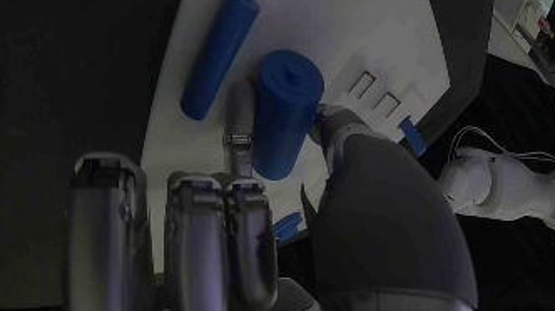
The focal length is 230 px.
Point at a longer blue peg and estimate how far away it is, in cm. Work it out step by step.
Position in the image: (218, 50)
Edge pixels: (203, 47), (232, 61)
Size in the image = √((232 - 203)² + (61 - 47)²) = 32 px
Physical size ≈ 1.2 cm
Depth = focal length × physical size / size in the image = 230 × 1.2 / 32 = 8.6 cm
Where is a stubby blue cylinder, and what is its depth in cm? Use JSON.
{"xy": [285, 111], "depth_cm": 10.4}
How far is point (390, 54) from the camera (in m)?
0.163
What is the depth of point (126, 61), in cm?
8.3
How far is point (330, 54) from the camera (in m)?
0.133
